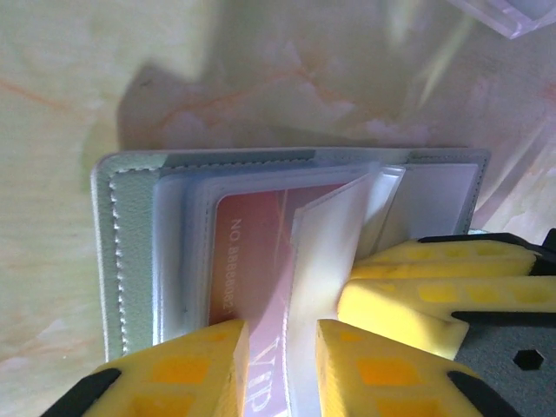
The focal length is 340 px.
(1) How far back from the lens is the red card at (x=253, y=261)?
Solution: Approximately 8.8 centimeters
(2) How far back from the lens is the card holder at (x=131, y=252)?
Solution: Approximately 7.4 centimeters
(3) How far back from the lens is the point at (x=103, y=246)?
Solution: Approximately 7.1 centimeters
